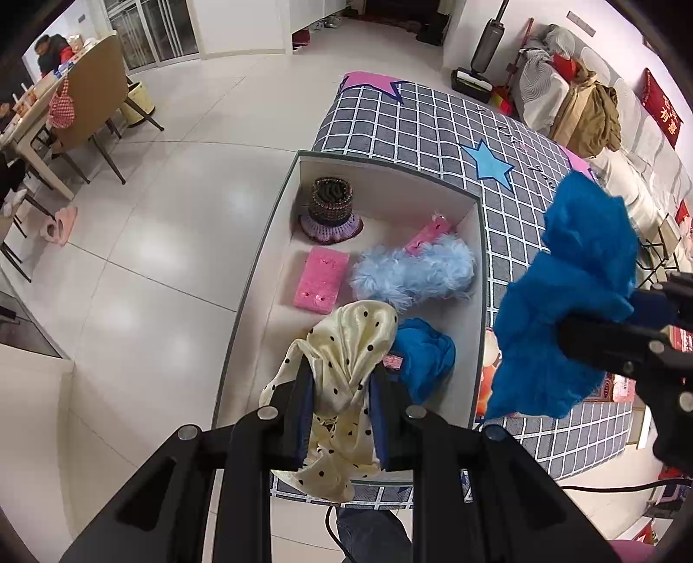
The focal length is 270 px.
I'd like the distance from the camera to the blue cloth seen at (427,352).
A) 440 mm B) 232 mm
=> B)
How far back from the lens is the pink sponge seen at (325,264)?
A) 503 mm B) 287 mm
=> B)
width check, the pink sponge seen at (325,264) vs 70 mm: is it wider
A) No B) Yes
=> A)
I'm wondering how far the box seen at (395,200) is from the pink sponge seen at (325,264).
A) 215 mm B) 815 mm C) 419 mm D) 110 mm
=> D)
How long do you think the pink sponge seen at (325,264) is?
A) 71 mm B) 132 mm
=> A)
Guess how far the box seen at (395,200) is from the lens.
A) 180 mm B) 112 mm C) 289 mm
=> C)
